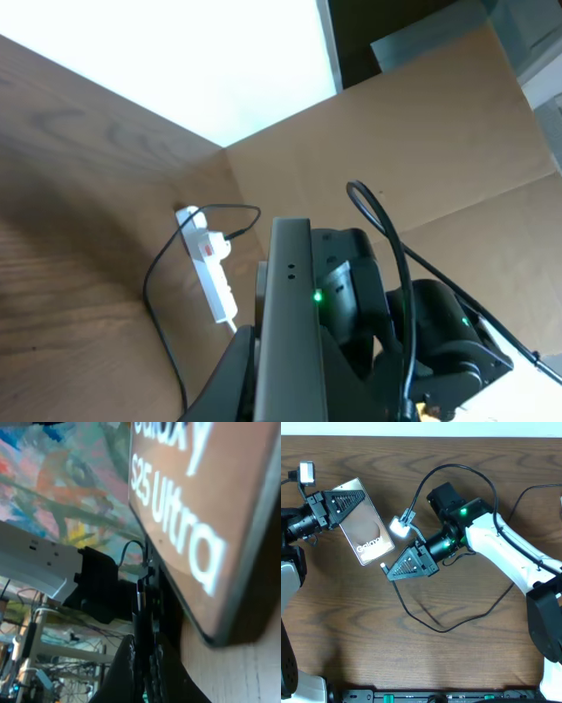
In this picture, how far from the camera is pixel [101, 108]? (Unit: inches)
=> About 22.6 inches from the camera.
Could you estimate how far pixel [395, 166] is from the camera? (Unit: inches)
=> 39.5 inches from the camera.
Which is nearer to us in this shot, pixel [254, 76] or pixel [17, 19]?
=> pixel [17, 19]
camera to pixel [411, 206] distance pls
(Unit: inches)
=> Depth: 39.0 inches.
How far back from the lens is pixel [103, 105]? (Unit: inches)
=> That's 23.0 inches.
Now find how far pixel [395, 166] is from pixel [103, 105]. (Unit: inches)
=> I get 27.9 inches.
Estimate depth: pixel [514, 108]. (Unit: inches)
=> It's about 36.7 inches away.
